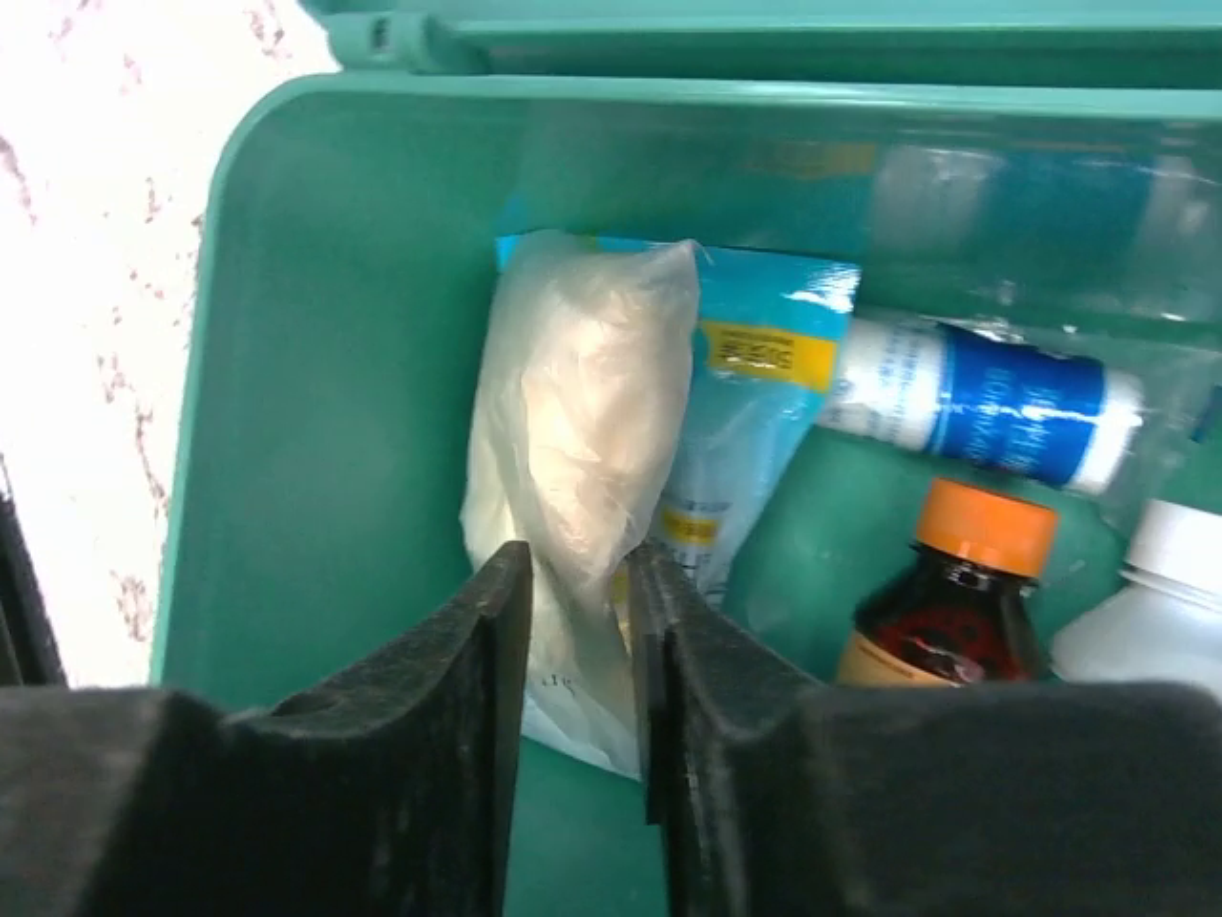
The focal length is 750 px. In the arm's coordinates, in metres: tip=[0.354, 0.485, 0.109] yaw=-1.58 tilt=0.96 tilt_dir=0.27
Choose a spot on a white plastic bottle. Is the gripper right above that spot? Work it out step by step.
White plastic bottle: at (1156, 631)
Where the gripper would land: (580, 554)
Offset right in the image ≈ 0.110 m
Offset up in the image ≈ -0.018 m
Image right, in the arm's axes = (cos(yaw), sin(yaw)) = (cos(-1.58), sin(-1.58)) = (-0.009, -1.000)
Image up, in the arm's axes = (-sin(yaw), cos(yaw)) = (1.000, -0.009)
Move = offset right · image right + offset up · image up = 0.110 · (-0.009, -1.000) + (-0.018) · (1.000, -0.009) = (-0.019, -0.110) m
New position = tip + move = (0.354, 0.485) + (-0.019, -0.110) = (0.335, 0.375) m
Distance to move = √((-0.019)² + (-0.110)²) = 0.112 m
Lined up (within 0.02 m)? 0.112 ≥ 0.02, so no
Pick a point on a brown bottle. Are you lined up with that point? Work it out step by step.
Brown bottle: at (948, 621)
Where the gripper would land: (580, 554)
Offset right in the image ≈ 0.070 m
Offset up in the image ≈ -0.017 m
Image right, in the arm's axes = (cos(yaw), sin(yaw)) = (cos(-1.58), sin(-1.58)) = (-0.009, -1.000)
Image up, in the arm's axes = (-sin(yaw), cos(yaw)) = (1.000, -0.009)
Move = offset right · image right + offset up · image up = 0.070 · (-0.009, -1.000) + (-0.017) · (1.000, -0.009) = (-0.018, -0.070) m
New position = tip + move = (0.354, 0.485) + (-0.018, -0.070) = (0.336, 0.415) m
Distance to move = √((-0.018)² + (-0.070)²) = 0.072 m
Lined up (within 0.02 m)? 0.072 ≥ 0.02, so no
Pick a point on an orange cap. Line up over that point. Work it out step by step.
Orange cap: at (982, 526)
Where the gripper would land: (580, 554)
Offset right in the image ≈ 0.078 m
Offset up in the image ≈ 0.004 m
Image right, in the arm's axes = (cos(yaw), sin(yaw)) = (cos(-1.58), sin(-1.58)) = (-0.009, -1.000)
Image up, in the arm's axes = (-sin(yaw), cos(yaw)) = (1.000, -0.009)
Move = offset right · image right + offset up · image up = 0.078 · (-0.009, -1.000) + 0.004 · (1.000, -0.009) = (0.003, -0.078) m
New position = tip + move = (0.354, 0.485) + (0.003, -0.078) = (0.357, 0.407) m
Distance to move = √(0.003² + (-0.078)²) = 0.078 m
Lined up before the move (within 0.02 m)? 0.078 ≥ 0.02, so no
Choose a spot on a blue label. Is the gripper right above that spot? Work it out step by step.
Blue label: at (1020, 405)
Where the gripper would land: (580, 554)
Offset right in the image ≈ 0.086 m
Offset up in the image ≈ 0.031 m
Image right, in the arm's axes = (cos(yaw), sin(yaw)) = (cos(-1.58), sin(-1.58)) = (-0.009, -1.000)
Image up, in the arm's axes = (-sin(yaw), cos(yaw)) = (1.000, -0.009)
Move = offset right · image right + offset up · image up = 0.086 · (-0.009, -1.000) + 0.031 · (1.000, -0.009) = (0.030, -0.086) m
New position = tip + move = (0.354, 0.485) + (0.030, -0.086) = (0.384, 0.399) m
Distance to move = √(0.030² + (-0.086)²) = 0.091 m
Lined up (within 0.02 m)? 0.091 ≥ 0.02, so no
